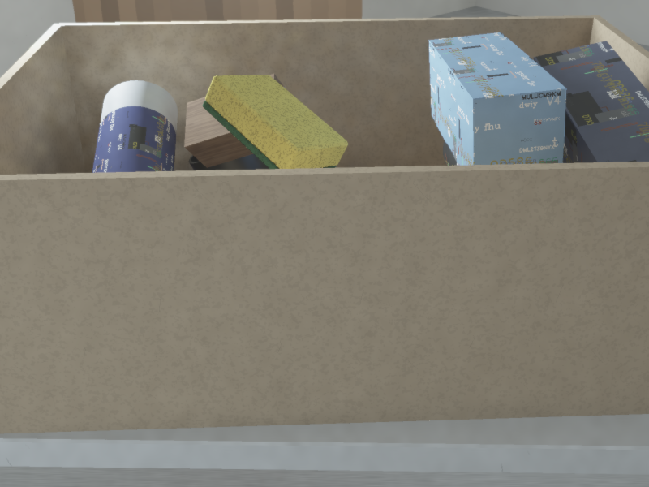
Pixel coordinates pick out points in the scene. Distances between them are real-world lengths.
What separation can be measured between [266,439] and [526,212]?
10.42 inches

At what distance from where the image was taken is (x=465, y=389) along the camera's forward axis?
2.032 feet

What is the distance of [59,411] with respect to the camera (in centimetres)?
61.4

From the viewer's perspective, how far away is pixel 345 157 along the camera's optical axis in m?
0.942

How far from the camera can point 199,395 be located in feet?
2.008

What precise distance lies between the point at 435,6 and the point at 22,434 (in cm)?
426.2

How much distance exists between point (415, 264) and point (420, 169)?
0.072 meters

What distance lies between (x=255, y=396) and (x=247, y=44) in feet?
1.395

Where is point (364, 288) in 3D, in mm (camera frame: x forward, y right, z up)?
(568, 29, -32)

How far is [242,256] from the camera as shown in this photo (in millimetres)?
551

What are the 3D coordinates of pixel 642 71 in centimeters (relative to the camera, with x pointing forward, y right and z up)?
(75.2, 30.3, 16.4)

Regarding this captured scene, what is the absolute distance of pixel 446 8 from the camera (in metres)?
4.584

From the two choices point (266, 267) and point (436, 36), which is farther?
point (436, 36)

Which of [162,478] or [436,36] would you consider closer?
[436,36]

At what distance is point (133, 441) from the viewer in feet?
2.023

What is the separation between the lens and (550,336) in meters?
0.596

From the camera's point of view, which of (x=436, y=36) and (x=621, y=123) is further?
(x=436, y=36)
